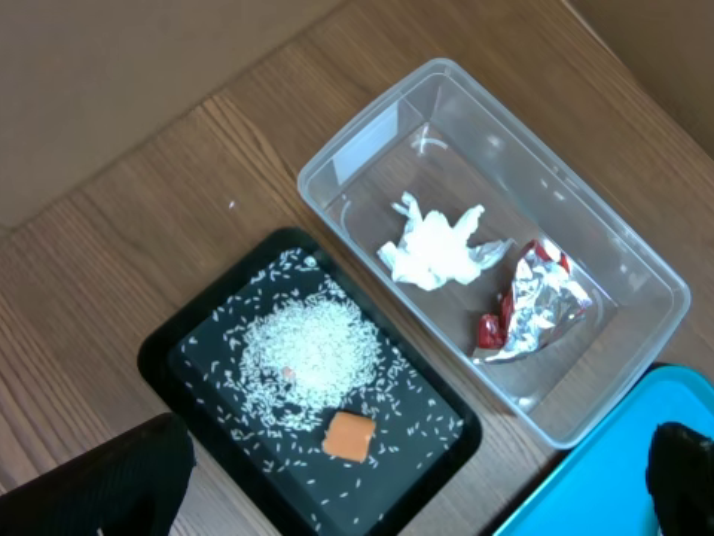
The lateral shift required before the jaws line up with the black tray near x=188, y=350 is 21.8 cm left.
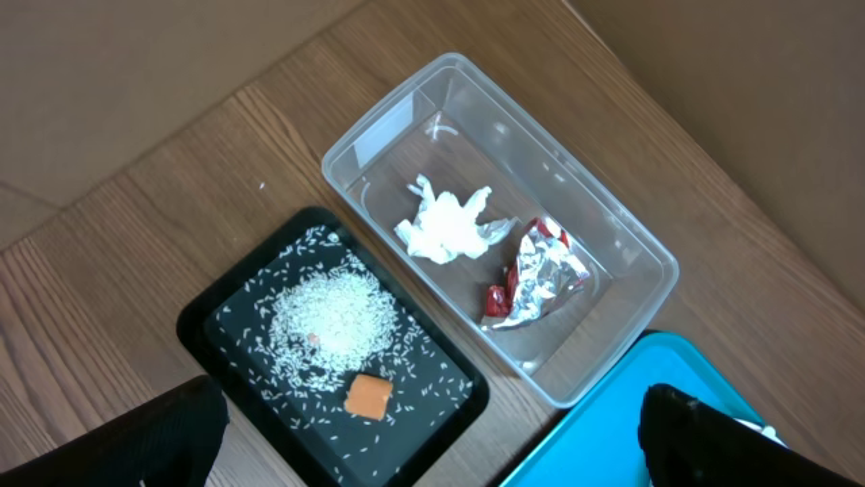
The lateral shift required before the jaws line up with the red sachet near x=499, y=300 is 6.6 cm right.
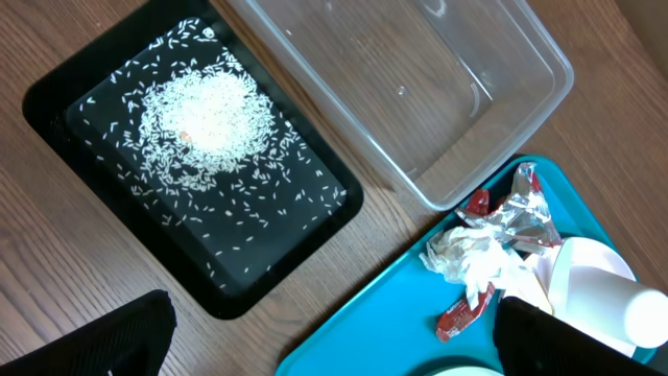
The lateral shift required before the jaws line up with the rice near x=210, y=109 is 12.7 cm left.
